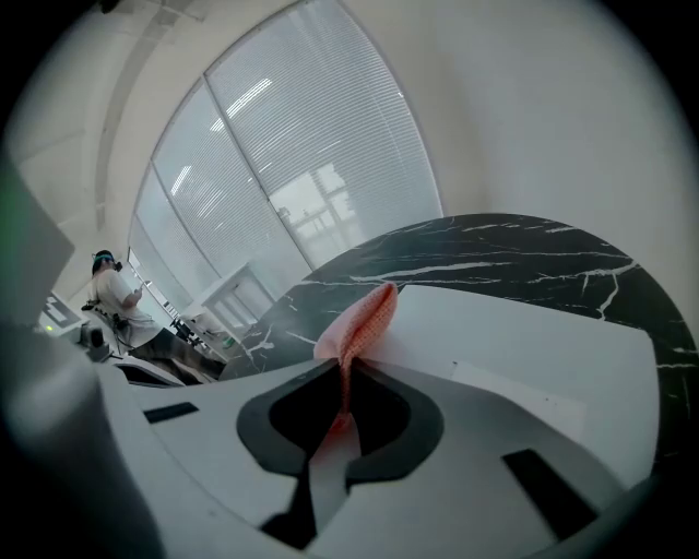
Guess how far the surface at <228, 342> is from the lens. A rough figure will do. -> Roughly 2015 mm
Guess how far the surface at <388, 156> is from the lens. A rough figure will do. -> Roughly 852 mm
Guess how far the surface at <315, 319> is from the lens. A rough figure will do. -> Roughly 311 mm
Guess how far the surface at <303, 304> is from the lens. A rough figure will do. -> Roughly 380 mm
Guess how far the surface at <342, 195> is from the lens. A rough figure will do. -> Roughly 1024 mm
Guess how far the surface at <394, 217> is from the lens. A rough figure will do. -> Roughly 1058 mm
how far the surface at <417, 358> from the surface at <303, 304>
A rough figure will do. -> Roughly 315 mm
Estimate the camera's range to the surface at <417, 358>. A rough figure will do. -> Roughly 108 mm
